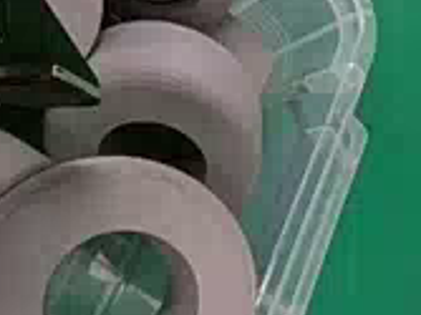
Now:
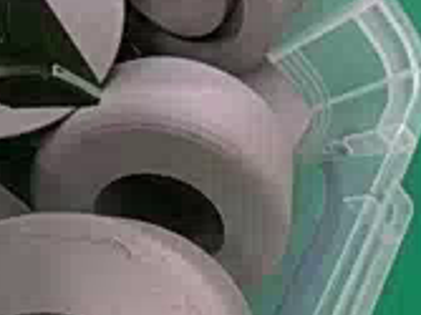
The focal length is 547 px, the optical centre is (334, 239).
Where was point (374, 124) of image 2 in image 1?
[328, 63]
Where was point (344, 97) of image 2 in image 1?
[302, 40]
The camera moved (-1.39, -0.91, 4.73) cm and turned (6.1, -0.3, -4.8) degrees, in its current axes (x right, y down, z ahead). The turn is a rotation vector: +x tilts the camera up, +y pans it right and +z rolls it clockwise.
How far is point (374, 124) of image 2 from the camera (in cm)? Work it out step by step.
Same point in image 1: (328, 63)
Lens distortion: small
Without the rotation = (328, 63) rotated by (-6.1, 0.3, 4.8) degrees = (343, 126)
Parallax in x = 343 - 374 = -31 px
Pixels from centre = 343 - 334 = 9 px
Depth = (focal length · move right - pixels from centre · move ahead) / parallax = (547 · (-1.39) - 9 · 4.73) / (-31) = (-760.33 - 42.57) / (-31) = -802.9 / (-31) = 25.9 cm
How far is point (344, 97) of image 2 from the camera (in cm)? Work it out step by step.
Same point in image 1: (302, 40)
Lens distortion: small
Without the rotation = (302, 40) rotated by (-6.1, 0.3, 4.8) degrees = (320, 102)
Parallax in x = 320 - 344 = -24 px
Pixels from centre = 320 - 334 = -14 px
Depth = (focal length · move right - pixels from centre · move ahead) / parallax = (547 · (-1.39) - (-14) · 4.73) / (-24) = (-760.33 - (-66.22)) / (-24) = -694.11 / (-24) = 28.9 cm
